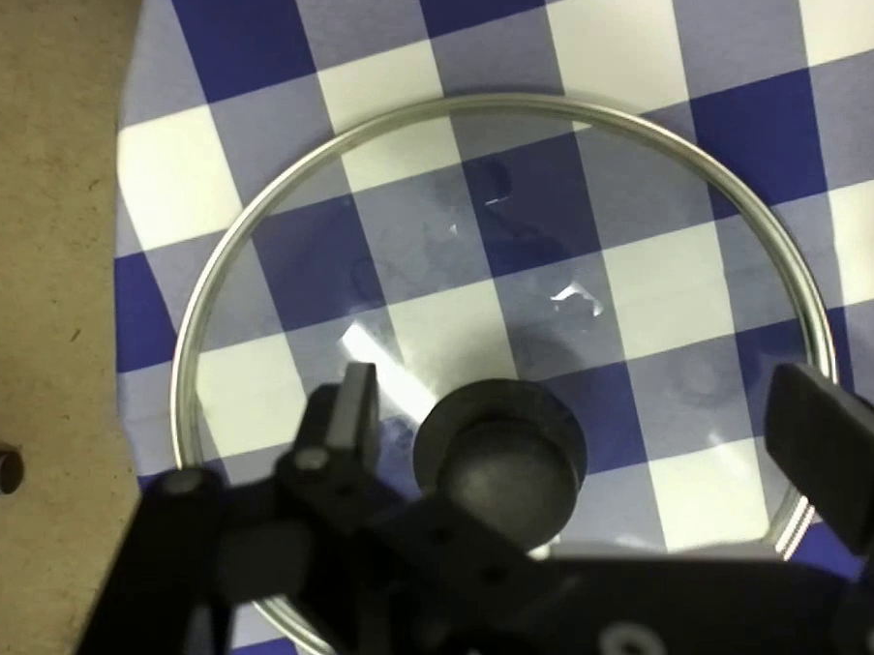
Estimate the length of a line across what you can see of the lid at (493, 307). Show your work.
Physical span ~ 23.4 cm
Edges: (212, 254), (833, 373)
Apparent span = sqrt((833 - 212)**2 + (373 - 254)**2) = 632 px
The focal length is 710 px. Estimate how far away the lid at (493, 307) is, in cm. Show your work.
Distance from the camera = focal length * physical span / apparent span = 710 * 23.4 / 632 = 26.3 cm
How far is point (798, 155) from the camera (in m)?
0.247
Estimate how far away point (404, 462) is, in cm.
28.3
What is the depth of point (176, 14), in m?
0.246
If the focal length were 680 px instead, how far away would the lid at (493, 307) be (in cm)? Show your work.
Distance from the camera = focal length * physical span / apparent span = 680 * 23.4 / 632 = 25.2 cm
